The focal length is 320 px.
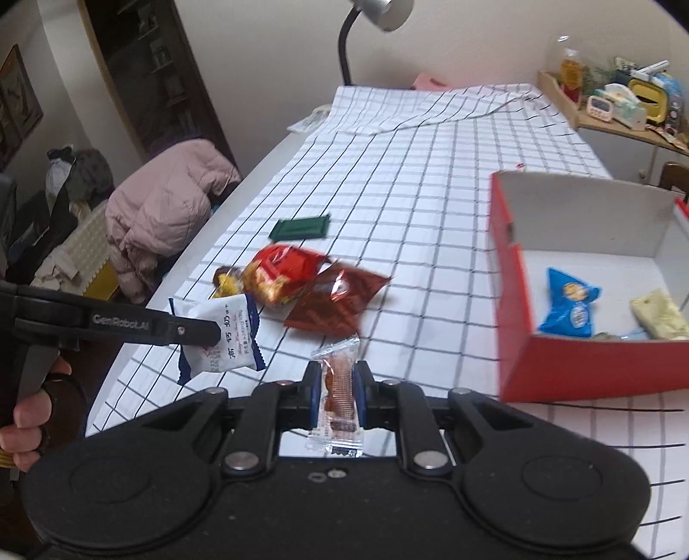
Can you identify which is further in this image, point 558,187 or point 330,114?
point 330,114

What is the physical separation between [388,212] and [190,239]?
79.0 cm

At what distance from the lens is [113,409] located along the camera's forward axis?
0.326 m

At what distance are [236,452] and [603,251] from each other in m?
0.462

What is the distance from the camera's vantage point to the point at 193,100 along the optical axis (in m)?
2.254

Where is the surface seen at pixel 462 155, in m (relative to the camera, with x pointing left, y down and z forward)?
(-0.243, -0.272, 0.556)

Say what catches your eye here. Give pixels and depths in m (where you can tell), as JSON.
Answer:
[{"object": "open red box", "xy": [581, 370], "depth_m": 0.183}, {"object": "blue packet", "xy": [568, 308], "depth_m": 0.252}, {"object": "pink jacket", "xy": [168, 211], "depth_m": 0.924}, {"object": "pale packet", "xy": [656, 318]}, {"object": "lamp", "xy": [388, 11]}, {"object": "orange snack", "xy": [339, 387], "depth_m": 0.129}]

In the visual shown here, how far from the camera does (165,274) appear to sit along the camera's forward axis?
1063 mm

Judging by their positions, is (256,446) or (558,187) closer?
(256,446)

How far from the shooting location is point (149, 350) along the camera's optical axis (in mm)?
388

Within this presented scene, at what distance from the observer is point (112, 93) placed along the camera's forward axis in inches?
55.70

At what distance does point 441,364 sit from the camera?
0.291 metres

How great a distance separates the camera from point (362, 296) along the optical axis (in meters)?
0.328

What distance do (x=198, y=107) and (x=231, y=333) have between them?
2928mm

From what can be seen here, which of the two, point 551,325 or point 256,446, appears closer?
point 256,446

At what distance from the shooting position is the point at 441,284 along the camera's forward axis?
356 mm

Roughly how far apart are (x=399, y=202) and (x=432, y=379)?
30.0 cm

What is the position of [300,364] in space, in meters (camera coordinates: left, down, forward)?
(0.040, 0.073, 0.327)
